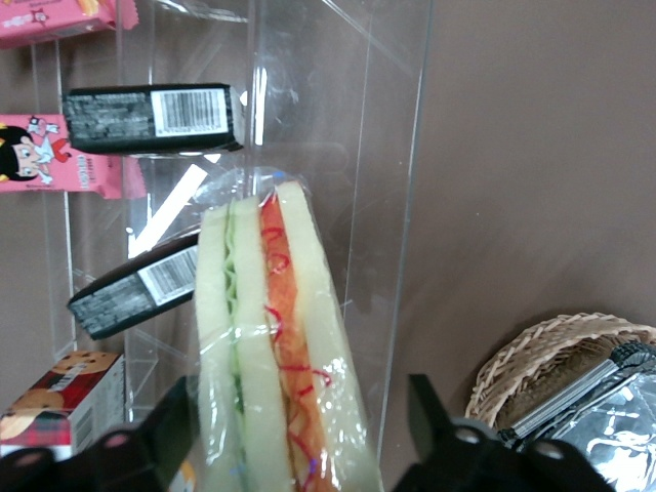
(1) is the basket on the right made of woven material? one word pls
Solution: Yes
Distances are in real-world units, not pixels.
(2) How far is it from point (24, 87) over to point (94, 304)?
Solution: 0.219 meters.
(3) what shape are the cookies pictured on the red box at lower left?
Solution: round, like discs
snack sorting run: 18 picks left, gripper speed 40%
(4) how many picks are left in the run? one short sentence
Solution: There are 18 picks left.
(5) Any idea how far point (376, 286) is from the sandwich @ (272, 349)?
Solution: 0.223 meters.
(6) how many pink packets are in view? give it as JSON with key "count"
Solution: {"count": 2}
